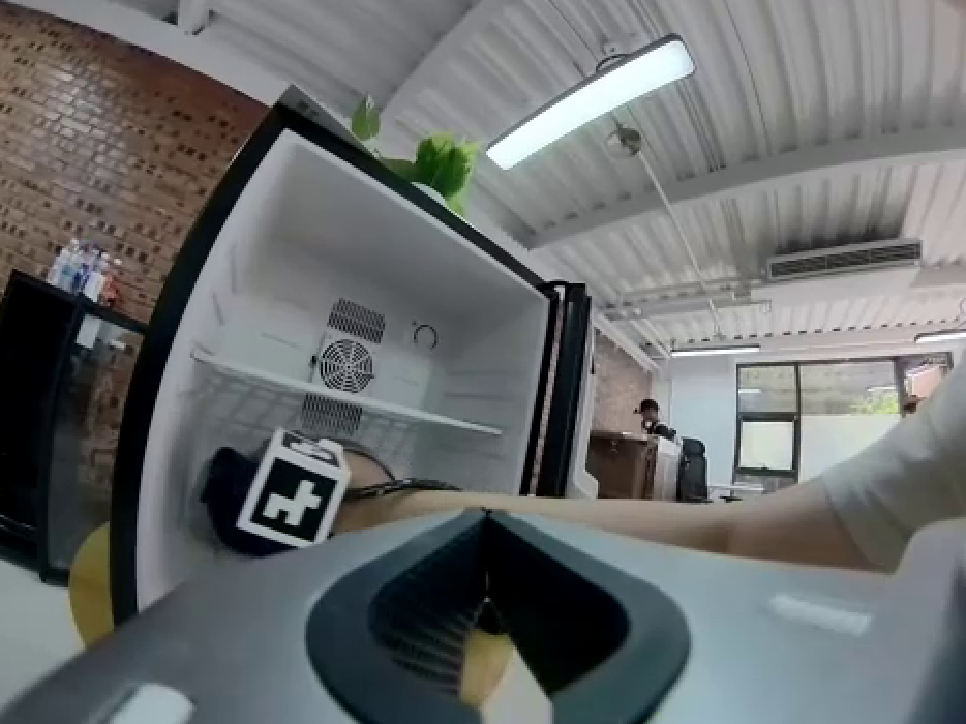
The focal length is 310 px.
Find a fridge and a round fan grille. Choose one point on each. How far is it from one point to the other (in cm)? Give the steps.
Fridge: pixel (327, 303), depth: about 42.1 cm
Round fan grille: pixel (346, 363), depth: about 42.6 cm
Gap in the image plane: about 9.1 cm
Depth gap = 42.6 - 42.1 = 0.5 cm
Distance = sqrt(gap in the image plane^2 + depth gap^2) = sqrt(9.1^2 + 0.5^2) = 9.1 cm
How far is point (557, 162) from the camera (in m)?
2.029
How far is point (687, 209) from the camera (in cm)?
206.1
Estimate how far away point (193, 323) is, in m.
0.175
